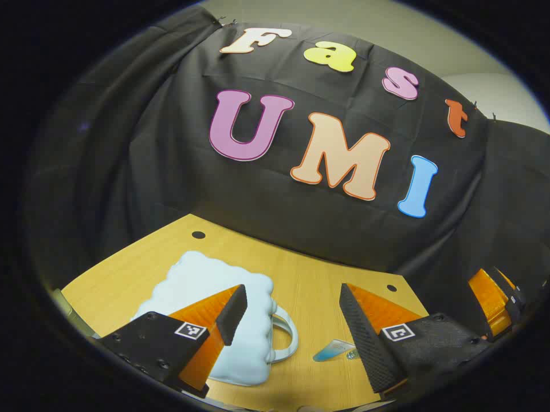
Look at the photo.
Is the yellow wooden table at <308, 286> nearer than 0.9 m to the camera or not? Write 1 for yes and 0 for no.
1
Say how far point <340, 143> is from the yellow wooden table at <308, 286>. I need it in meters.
0.554 m.
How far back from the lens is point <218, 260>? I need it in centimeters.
31.0 cm.
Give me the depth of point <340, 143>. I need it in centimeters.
57.1 cm.
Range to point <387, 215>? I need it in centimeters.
60.8 cm.
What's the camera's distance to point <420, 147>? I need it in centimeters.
51.8 cm.
